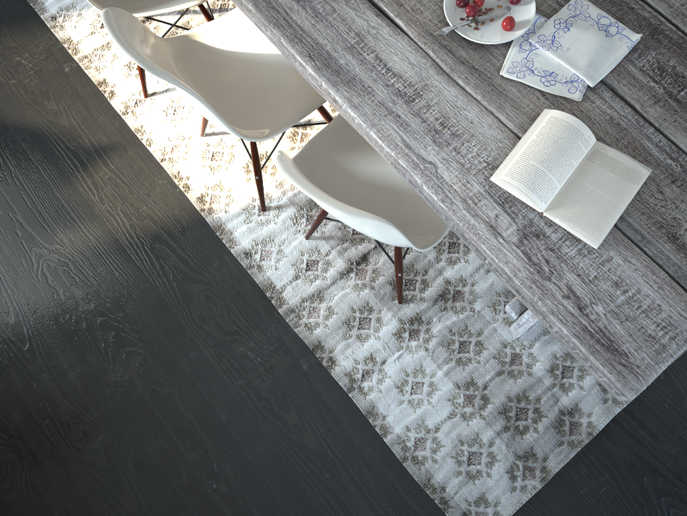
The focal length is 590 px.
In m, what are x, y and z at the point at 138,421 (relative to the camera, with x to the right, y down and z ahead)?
(-0.65, 0.52, 1.88)

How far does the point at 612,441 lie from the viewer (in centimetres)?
179

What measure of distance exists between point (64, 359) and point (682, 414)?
1954 mm

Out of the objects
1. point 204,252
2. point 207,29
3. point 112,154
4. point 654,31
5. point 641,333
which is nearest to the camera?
point 641,333

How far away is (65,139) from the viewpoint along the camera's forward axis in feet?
7.28

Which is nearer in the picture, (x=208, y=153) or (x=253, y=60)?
(x=253, y=60)

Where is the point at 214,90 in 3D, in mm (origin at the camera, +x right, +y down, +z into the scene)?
(-383, -496, 1763)

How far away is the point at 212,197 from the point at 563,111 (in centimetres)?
126

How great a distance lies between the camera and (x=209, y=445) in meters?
1.84

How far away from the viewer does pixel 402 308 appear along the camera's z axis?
1944mm

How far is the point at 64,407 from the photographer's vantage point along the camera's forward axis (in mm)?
1902

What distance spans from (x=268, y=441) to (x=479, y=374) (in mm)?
689

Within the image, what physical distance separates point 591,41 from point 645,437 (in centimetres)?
118

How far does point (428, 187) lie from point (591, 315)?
0.40 meters

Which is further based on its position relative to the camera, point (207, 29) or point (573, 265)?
point (207, 29)

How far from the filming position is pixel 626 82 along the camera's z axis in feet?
4.22

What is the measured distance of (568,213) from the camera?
46.2 inches

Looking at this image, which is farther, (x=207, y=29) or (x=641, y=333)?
(x=207, y=29)

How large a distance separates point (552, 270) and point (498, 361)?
0.78 metres

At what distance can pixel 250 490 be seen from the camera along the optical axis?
5.89ft

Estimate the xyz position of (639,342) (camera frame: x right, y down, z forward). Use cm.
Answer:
(55, 16, 111)

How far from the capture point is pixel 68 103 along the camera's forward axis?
227cm

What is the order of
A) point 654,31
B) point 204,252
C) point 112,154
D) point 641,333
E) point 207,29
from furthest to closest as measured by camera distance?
point 112,154
point 204,252
point 207,29
point 654,31
point 641,333
